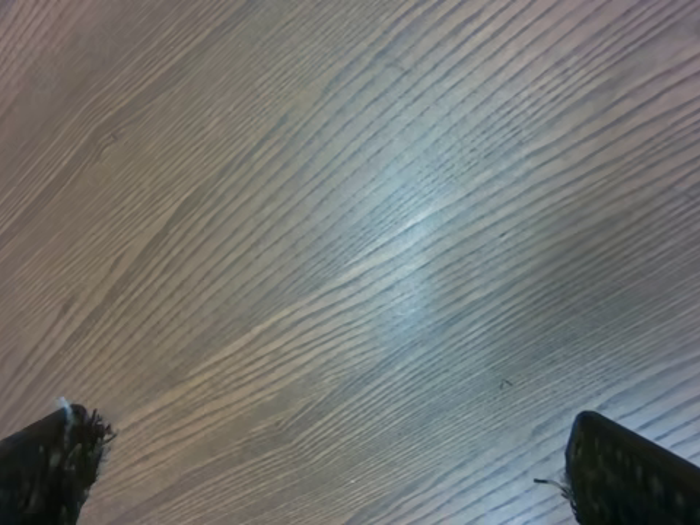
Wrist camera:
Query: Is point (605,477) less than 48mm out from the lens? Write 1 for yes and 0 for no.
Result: 0
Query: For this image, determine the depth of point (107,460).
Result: About 433mm.
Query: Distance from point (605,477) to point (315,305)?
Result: About 287mm.
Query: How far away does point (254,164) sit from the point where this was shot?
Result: About 364mm.
